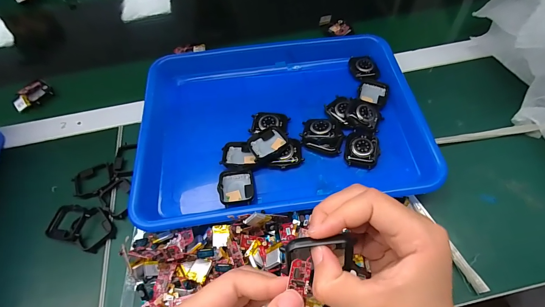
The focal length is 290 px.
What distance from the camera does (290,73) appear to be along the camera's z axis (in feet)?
1.343

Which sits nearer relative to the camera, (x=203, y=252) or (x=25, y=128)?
(x=203, y=252)

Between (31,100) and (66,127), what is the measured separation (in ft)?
0.307

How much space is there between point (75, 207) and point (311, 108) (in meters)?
0.295

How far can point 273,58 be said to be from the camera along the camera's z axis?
1.365 ft

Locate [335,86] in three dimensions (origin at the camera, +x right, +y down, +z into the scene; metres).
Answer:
(0.085, -0.089, 0.380)

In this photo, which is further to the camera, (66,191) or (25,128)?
(25,128)

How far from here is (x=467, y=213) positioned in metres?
0.297

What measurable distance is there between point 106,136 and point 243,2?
207.5 centimetres

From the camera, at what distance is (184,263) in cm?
28.1

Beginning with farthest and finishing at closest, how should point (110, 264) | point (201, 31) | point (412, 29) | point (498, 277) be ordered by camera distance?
1. point (412, 29)
2. point (201, 31)
3. point (110, 264)
4. point (498, 277)

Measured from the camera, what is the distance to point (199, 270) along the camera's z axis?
273 millimetres

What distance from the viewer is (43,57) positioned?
1.276 m

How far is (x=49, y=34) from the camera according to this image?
1.262 meters

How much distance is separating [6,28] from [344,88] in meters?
1.362

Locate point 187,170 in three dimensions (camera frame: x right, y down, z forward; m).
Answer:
(-0.095, 0.020, 0.332)

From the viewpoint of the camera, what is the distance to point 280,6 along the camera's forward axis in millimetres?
2210

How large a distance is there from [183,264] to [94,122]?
0.838 feet

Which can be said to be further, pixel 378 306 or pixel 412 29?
pixel 412 29

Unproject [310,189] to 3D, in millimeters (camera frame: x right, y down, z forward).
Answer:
(41, 39, 311)

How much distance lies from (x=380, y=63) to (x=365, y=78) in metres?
0.036

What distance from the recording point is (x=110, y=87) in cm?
54.0

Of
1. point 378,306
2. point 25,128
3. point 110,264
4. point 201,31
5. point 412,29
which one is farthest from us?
point 412,29
